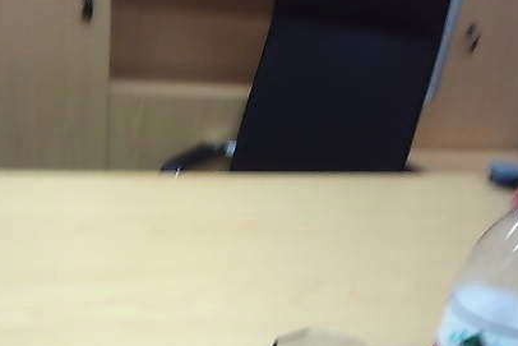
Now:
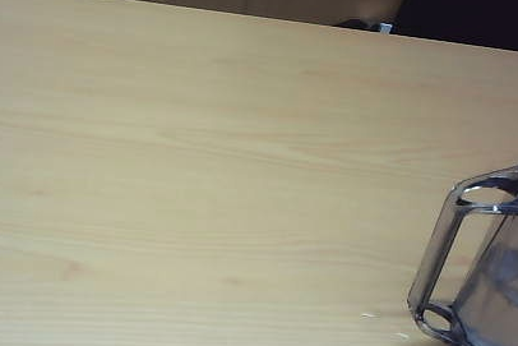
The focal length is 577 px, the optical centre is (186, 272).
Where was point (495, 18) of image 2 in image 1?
[314, 137]
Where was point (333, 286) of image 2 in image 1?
out of view
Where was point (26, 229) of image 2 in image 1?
out of view
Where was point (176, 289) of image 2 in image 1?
out of view
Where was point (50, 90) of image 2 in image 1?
out of view
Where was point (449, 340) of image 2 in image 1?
out of view
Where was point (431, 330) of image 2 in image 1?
out of view
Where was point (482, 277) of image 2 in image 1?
out of view
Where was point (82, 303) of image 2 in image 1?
out of view
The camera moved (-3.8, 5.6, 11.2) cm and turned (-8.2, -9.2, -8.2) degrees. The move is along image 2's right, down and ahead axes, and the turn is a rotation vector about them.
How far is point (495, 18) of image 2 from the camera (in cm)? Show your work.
Match in image 1: (314, 137)
Lens distortion: small
Corrected for the turn = (314, 137) rotated by (8.2, 9.2, 8.2) degrees = (450, 65)
Disparity in y = 65 - 18 = 47 px
Pixels from centre = 65 - 272 = -207 px
Depth = (focal length * move down - pixels from centre * move ahead) / disparity = (577 * 5.6 - (-207) * 11.2) / 47 = (3231.2 - (-2318.4)) / 47 = 5549.6 / 47 = 118.1 cm
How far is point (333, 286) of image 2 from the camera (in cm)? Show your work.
Match in image 1: out of view, so can't triangulate
Estimated depth ~ 34.9 cm
